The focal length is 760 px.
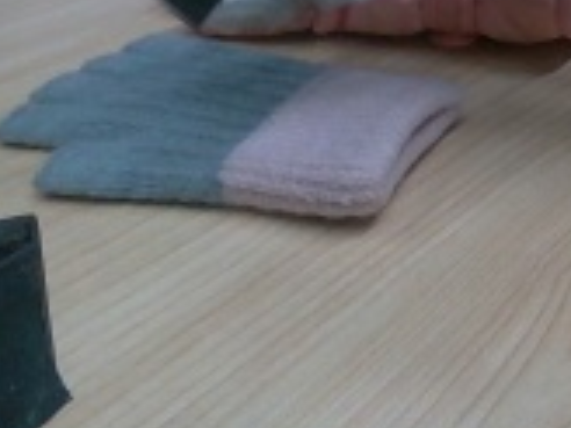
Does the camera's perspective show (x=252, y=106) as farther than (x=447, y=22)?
No

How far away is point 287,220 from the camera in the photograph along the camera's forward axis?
23.0cm

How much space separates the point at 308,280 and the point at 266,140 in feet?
0.194

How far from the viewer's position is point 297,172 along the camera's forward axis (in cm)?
22.9

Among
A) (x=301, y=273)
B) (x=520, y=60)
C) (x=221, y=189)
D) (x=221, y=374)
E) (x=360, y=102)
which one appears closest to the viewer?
(x=221, y=374)

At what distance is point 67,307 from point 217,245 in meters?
0.044

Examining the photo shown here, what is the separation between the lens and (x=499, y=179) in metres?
0.236

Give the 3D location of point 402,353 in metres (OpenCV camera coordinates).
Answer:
(0.028, 0.033, 0.179)

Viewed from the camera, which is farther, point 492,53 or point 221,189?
point 492,53

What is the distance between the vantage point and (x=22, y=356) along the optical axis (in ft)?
0.295

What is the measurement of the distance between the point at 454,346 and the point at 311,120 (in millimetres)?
103

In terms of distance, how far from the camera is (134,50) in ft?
1.067

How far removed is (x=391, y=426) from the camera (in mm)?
161

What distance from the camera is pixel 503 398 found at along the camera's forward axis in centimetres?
16.4

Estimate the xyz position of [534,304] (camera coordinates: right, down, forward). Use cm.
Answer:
(6.3, 2.3, 18.7)

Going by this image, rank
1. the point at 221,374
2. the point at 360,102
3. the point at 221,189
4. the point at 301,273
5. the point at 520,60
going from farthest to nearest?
the point at 520,60 → the point at 360,102 → the point at 221,189 → the point at 301,273 → the point at 221,374

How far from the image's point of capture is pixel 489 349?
0.176m

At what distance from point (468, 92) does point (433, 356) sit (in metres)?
0.142

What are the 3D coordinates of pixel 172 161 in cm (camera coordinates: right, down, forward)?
(-3.6, -1.7, 24.6)

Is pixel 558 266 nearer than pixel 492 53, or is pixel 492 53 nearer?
pixel 558 266

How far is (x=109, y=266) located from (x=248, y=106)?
0.083 meters

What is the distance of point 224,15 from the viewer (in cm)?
34.0
